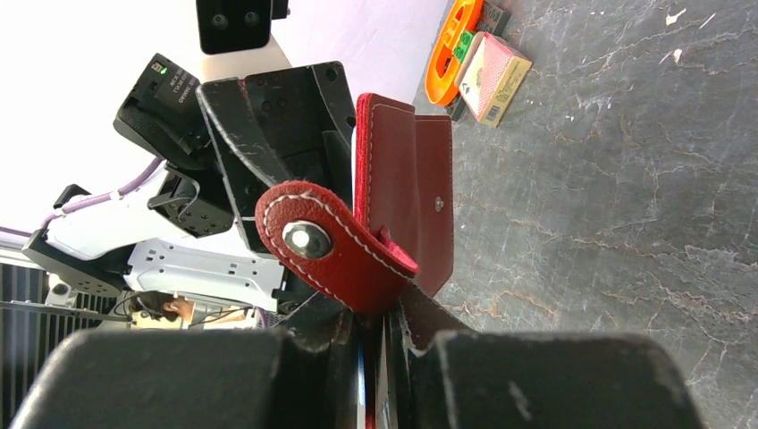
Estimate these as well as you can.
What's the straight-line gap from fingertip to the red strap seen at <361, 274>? approx. 62mm
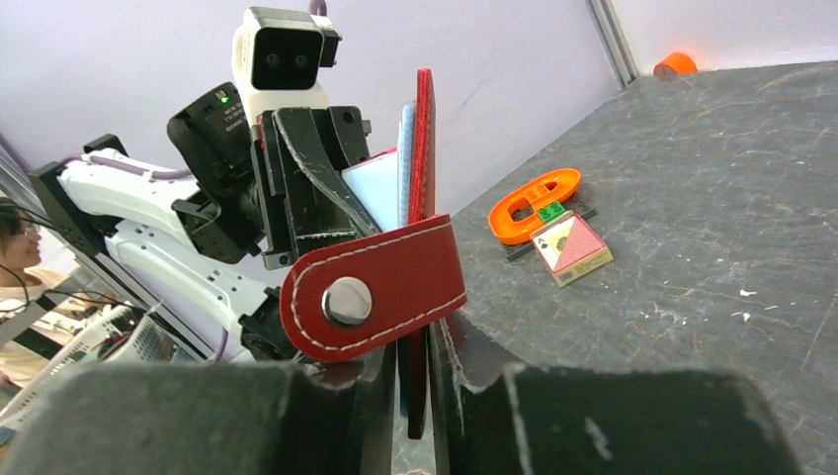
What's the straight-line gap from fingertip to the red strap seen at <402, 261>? approx. 61mm
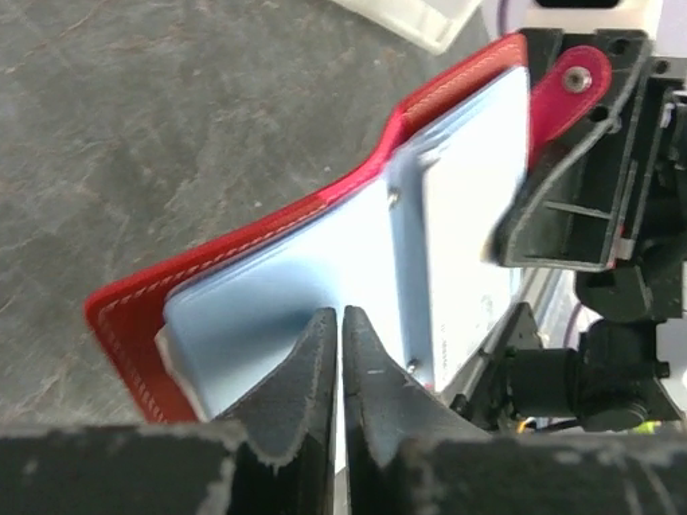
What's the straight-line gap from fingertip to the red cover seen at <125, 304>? approx. 54mm
